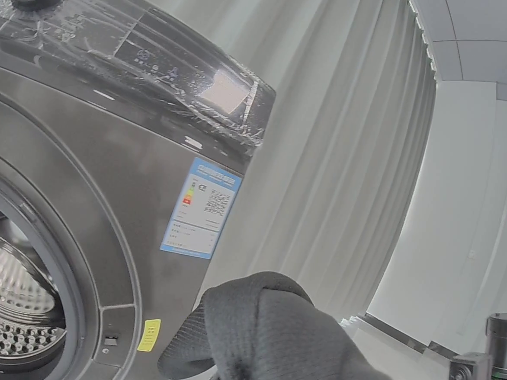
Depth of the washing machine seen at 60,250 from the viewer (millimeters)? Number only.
174
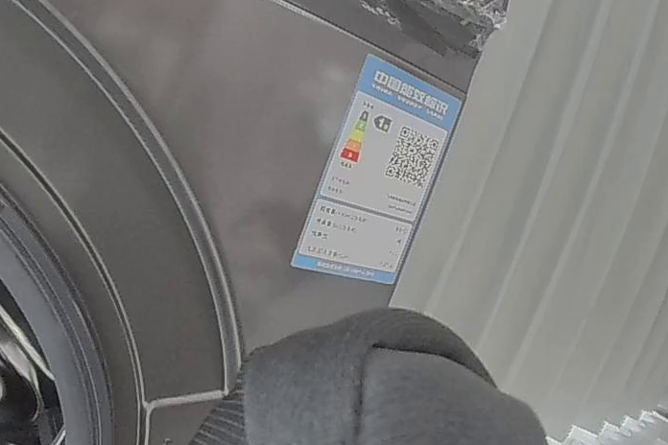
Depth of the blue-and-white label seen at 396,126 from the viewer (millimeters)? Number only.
251
